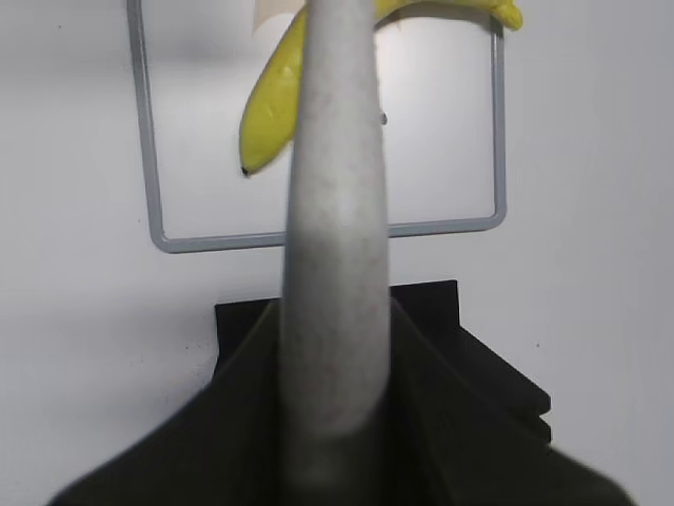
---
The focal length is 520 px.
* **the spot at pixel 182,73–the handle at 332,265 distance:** 26.1 centimetres
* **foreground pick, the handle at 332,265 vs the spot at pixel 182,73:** the handle at 332,265
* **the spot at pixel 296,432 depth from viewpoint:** 8.2 centimetres
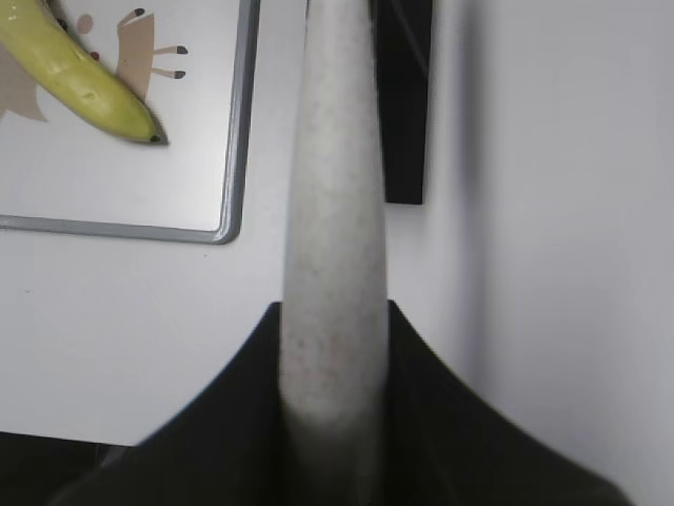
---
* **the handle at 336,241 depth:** 8.3 centimetres
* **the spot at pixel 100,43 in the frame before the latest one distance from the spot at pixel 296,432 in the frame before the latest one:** 29.1 centimetres
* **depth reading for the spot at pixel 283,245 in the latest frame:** 32.1 centimetres
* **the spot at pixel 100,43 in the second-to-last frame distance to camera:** 30.0 centimetres
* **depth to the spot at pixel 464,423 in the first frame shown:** 7.2 centimetres
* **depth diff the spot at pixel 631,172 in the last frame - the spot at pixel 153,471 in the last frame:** 24.5 centimetres
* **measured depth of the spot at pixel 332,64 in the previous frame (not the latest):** 8.4 centimetres
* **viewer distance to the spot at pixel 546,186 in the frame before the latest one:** 33.9 centimetres
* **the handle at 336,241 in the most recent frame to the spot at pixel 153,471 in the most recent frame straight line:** 4.0 centimetres
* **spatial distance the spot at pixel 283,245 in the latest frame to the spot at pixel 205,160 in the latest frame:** 7.2 centimetres
